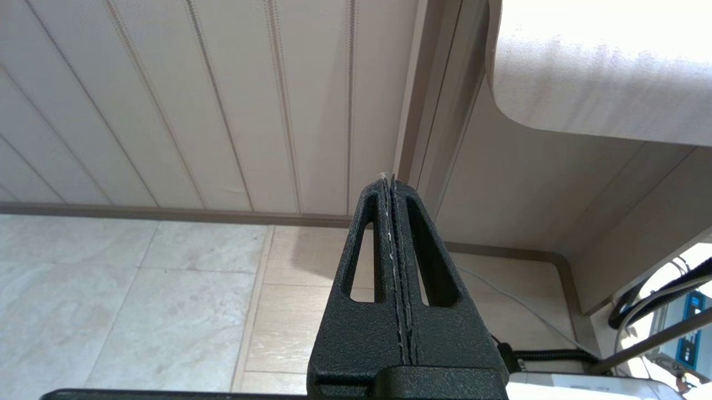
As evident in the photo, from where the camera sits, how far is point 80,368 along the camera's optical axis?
2.649 feet

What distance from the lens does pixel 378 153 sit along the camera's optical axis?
0.79 meters

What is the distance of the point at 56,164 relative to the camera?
916mm

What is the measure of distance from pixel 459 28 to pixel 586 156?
366 millimetres

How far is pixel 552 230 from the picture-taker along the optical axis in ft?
2.87

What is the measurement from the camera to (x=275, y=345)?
2.721ft

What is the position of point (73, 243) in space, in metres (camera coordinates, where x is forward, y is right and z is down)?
(0.997, -0.779, 0.110)

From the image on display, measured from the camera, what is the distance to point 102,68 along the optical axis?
672 millimetres

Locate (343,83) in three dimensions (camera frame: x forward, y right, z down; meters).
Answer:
(0.653, -0.020, -0.219)

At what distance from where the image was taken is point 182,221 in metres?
1.03

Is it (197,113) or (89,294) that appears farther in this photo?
(89,294)

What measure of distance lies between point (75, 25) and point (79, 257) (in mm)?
636

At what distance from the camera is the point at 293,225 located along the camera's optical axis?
1.02m

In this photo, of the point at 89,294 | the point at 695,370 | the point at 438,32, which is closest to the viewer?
the point at 438,32

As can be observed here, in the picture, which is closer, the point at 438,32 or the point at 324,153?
the point at 438,32

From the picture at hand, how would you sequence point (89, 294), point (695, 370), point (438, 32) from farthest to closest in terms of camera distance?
point (89, 294) → point (695, 370) → point (438, 32)

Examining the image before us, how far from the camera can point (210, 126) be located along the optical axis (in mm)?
767

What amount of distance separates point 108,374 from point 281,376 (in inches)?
15.24

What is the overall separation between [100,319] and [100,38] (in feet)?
2.11

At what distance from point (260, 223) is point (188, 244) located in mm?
197

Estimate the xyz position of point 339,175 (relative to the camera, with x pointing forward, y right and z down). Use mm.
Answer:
(858, -36, -69)

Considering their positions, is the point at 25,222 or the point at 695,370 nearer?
the point at 695,370

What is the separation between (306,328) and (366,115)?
50.8 centimetres
